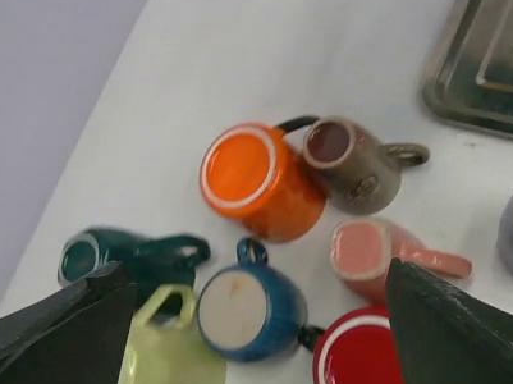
If the picture stays fixed, which way must the frame move to put the dark teal mug at x=157, y=261 in the centre, left or right?
(A) left (B) right
A
In which direction, leftward or rightward from the camera, would a sideways sweep of the dark teal mug at x=157, y=261 bring it into contact with the orange mug at x=257, y=184?
(A) rightward (B) leftward
A
A caption banner slides in from one edge of the photo. From which edge, bottom or top, must it come to cover the blue mug at x=252, y=310 before the orange mug at x=257, y=184?
(A) bottom (B) top
A
If y counts upward from the bottom of the image, does min(y of the orange mug at x=257, y=184, y of the dark teal mug at x=157, y=261) equal the y of the orange mug at x=257, y=184?
(A) yes (B) no
B
